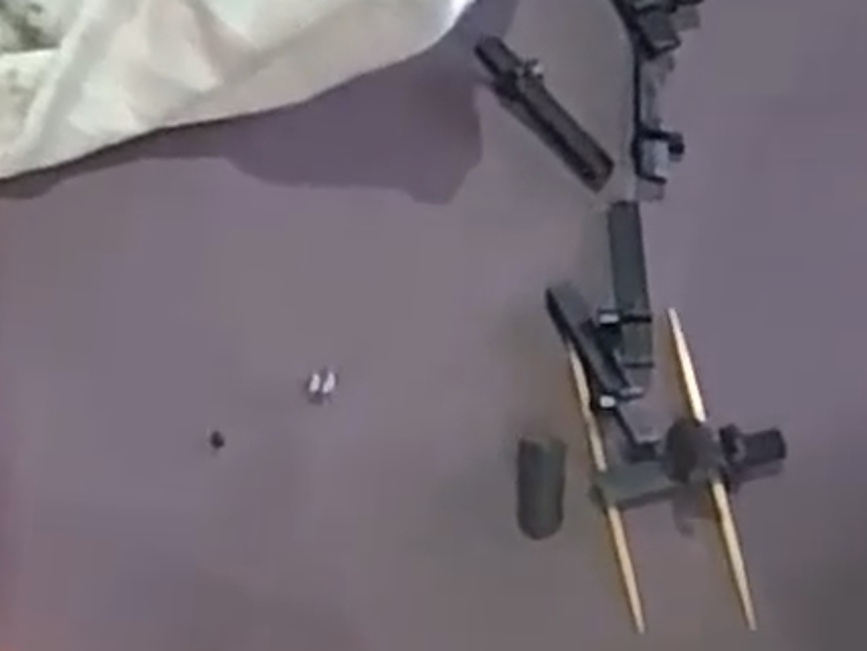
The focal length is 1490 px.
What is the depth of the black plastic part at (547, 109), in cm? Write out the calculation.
Edges: (480, 38), (603, 189)
True span ~ 3.8 cm
Span in the image = sqrt((603 - 480)**2 + (189 - 38)**2) = 195 px
Distance = focal length * true span / span in the image = 1490 * 3.8 / 195 = 29.0 cm
